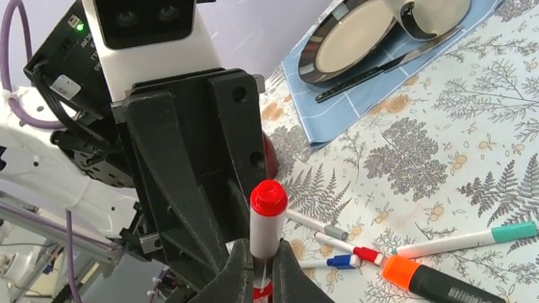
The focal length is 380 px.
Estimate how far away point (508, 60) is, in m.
0.400
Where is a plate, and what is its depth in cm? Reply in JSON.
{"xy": [349, 34], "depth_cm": 65.1}
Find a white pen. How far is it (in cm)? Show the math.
Pixel: (510, 233)
Edge pixels: (396, 253), (536, 228)
Apparent size = sqrt((536 - 396)^2 + (253 - 228)^2) = 142 px
Physical size: about 11.7 cm
Depth = focal length * physical size / apparent size = 380 * 11.7 / 142 = 31.3 cm
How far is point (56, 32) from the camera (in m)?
0.209
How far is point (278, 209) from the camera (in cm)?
10.3
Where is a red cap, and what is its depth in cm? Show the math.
Pixel: (268, 197)
Edge pixels: (250, 198), (287, 198)
Apparent size = 287 - 250 = 37 px
Physical size: about 1.0 cm
Depth = focal length * physical size / apparent size = 380 * 1.0 / 37 = 10.3 cm
